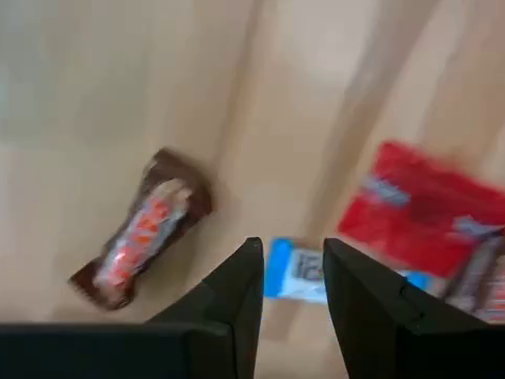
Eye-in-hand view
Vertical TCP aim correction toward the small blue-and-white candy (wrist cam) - down
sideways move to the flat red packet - right by 0.09 metres
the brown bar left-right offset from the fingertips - left by 0.07 metres
